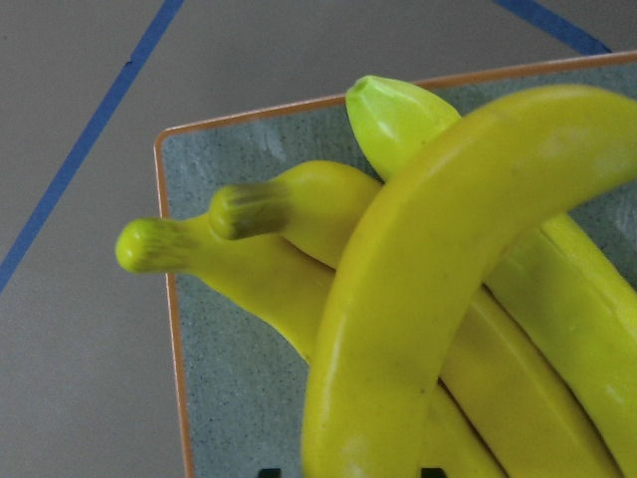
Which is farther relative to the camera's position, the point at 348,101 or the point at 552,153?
the point at 348,101

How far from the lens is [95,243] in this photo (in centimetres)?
26.9

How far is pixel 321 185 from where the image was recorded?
158 millimetres

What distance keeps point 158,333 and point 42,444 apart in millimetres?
102

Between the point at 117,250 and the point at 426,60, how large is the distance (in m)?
0.181

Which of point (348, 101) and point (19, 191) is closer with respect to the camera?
point (348, 101)

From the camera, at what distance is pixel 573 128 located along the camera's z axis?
0.388ft

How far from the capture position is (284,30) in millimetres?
251

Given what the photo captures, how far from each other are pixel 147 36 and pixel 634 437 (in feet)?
0.949

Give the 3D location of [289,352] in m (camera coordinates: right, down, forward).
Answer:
(-0.013, 0.050, 0.207)

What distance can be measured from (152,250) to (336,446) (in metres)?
0.075

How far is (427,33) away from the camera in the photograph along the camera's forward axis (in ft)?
0.782

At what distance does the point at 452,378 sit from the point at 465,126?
0.083m

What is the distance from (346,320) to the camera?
11.8 centimetres

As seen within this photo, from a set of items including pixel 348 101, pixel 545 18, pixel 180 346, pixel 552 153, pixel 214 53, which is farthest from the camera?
pixel 214 53

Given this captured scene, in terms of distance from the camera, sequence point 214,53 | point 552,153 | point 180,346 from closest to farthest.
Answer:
1. point 552,153
2. point 180,346
3. point 214,53

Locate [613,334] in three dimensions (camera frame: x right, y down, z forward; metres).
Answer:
(0.087, 0.027, 0.135)

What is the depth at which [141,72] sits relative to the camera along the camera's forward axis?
0.264 meters

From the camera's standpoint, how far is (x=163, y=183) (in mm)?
195

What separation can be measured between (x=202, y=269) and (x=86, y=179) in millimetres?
159

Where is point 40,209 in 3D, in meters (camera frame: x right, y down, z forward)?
(-0.166, -0.019, 0.275)

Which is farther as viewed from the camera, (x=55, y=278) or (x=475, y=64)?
(x=55, y=278)

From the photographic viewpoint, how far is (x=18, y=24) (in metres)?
0.278
